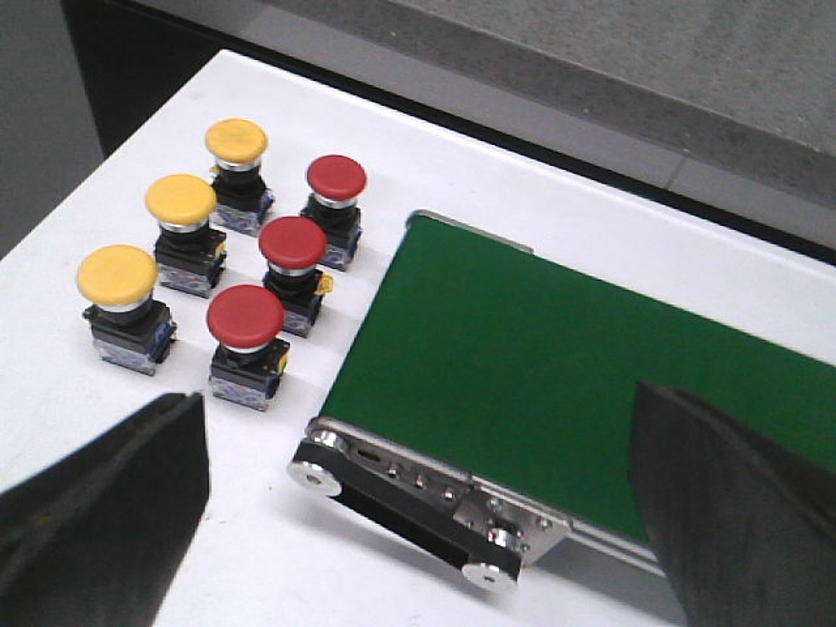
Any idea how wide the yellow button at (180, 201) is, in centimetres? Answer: 4 cm
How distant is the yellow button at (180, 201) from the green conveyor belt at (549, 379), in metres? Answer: 0.23 m
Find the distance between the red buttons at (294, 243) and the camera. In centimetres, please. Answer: 36 cm
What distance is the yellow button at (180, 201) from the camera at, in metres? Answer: 0.36 m
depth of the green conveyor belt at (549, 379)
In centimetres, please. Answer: 34 cm
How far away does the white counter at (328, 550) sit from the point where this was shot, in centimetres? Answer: 33 cm
